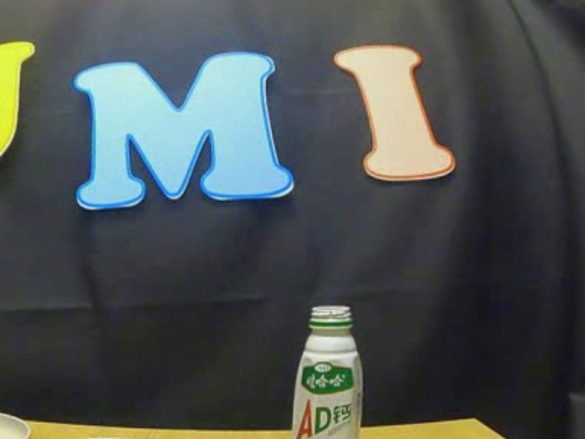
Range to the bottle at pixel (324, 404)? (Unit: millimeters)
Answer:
It's roughly 383 mm from the lens.
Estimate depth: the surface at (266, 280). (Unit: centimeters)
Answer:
74.1 cm.
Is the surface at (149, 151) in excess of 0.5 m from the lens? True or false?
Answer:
true
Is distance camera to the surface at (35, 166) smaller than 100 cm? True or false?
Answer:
true
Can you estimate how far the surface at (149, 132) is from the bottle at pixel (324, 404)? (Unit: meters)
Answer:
0.557 m or so.
